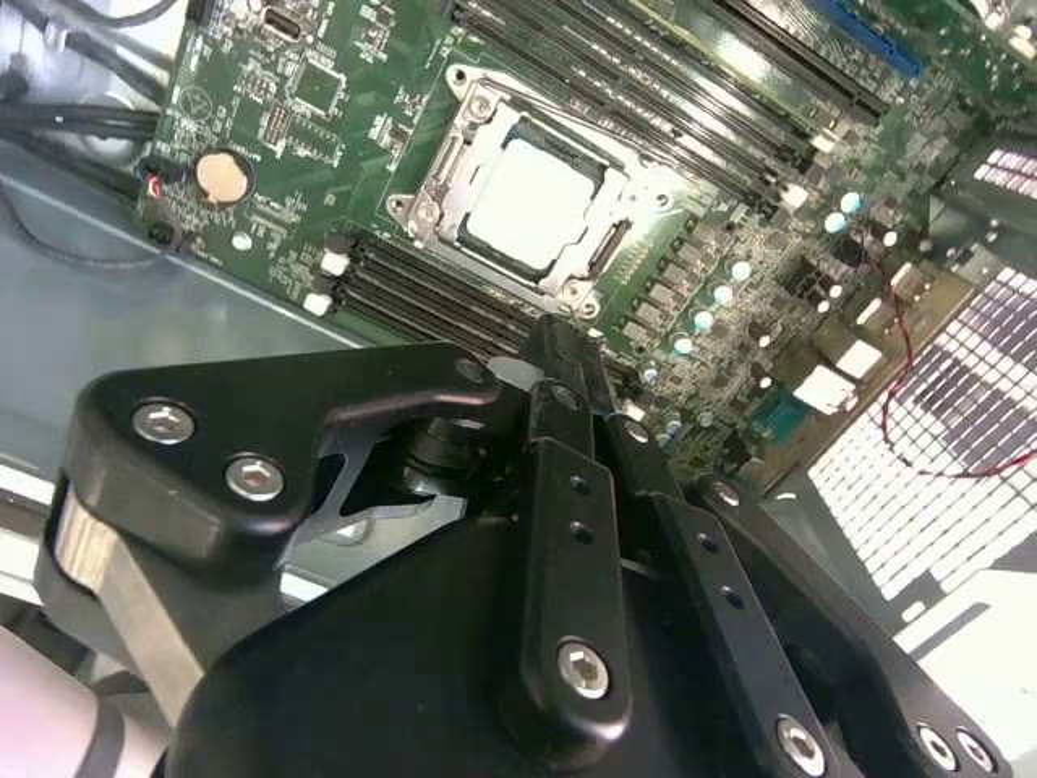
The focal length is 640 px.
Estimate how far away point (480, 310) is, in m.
0.291
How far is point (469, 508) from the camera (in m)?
0.114
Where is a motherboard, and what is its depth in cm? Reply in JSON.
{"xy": [697, 179], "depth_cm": 26.3}
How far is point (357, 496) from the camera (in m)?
0.105
